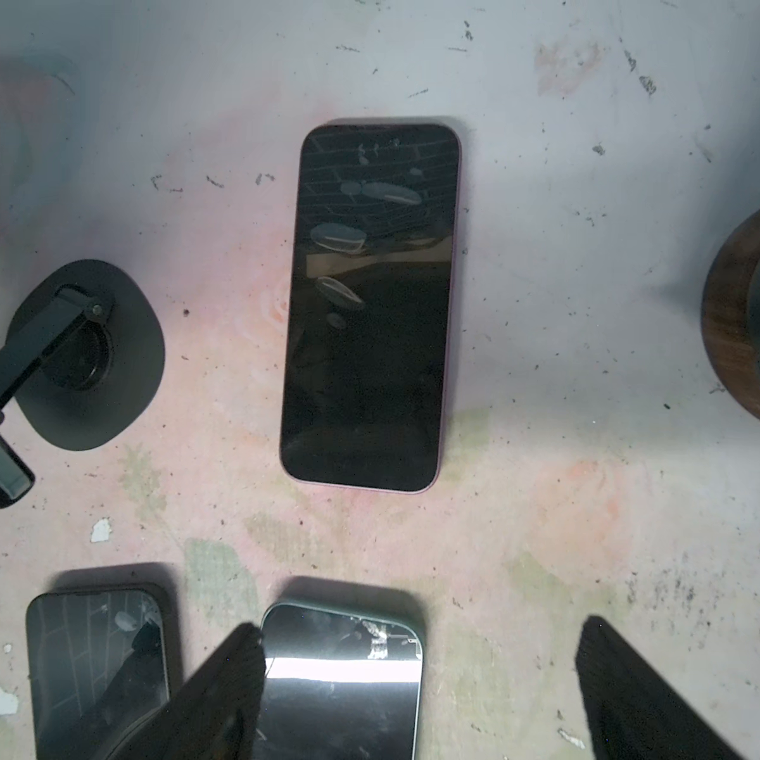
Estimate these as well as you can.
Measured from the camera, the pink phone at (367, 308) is 0.184 m away.
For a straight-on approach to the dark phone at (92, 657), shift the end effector 0.145 m left and 0.099 m down.
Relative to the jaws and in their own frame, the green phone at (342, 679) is 0.029 m left, 0.096 m down and 0.051 m forward.
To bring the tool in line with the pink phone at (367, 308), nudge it left.
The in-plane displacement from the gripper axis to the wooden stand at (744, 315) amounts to 0.129 m right and 0.040 m up.
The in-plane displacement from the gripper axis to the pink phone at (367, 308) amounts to 0.017 m left and 0.036 m up.
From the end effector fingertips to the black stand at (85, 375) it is 0.198 m.
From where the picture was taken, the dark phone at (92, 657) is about 0.195 m away.
